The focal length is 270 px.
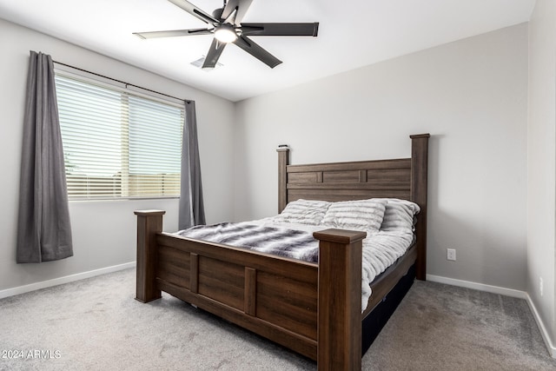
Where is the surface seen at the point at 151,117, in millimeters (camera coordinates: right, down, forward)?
(-1715, -920, 3682)

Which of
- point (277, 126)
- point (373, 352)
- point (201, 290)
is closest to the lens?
point (373, 352)

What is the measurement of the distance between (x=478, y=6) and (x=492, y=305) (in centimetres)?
255

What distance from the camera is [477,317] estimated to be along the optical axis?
2.13m

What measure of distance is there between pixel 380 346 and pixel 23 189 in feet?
10.9

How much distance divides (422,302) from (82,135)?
3.85 meters

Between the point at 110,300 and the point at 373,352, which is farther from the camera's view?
the point at 110,300

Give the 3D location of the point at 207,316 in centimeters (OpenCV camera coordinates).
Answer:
(-56, 103, 214)

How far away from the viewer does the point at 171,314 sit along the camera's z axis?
217cm

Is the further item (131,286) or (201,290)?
(131,286)

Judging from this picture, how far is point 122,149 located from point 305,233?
255 cm

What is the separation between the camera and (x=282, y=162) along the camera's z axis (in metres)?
4.12

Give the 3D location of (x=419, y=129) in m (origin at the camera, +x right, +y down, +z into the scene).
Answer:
(1.58, -0.63, 3.04)

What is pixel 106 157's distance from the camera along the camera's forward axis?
10.6ft

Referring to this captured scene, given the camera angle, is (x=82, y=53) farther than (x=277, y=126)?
No

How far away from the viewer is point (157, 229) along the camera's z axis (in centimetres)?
247

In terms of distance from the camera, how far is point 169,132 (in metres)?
3.91

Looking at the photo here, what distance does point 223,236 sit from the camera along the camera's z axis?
7.20ft

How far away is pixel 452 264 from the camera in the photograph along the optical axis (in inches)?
112

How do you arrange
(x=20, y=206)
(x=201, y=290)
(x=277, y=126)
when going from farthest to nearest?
(x=277, y=126) > (x=20, y=206) > (x=201, y=290)

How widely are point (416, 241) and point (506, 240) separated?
2.50ft

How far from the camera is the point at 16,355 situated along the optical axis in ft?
5.37

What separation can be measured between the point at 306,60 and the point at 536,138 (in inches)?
92.0
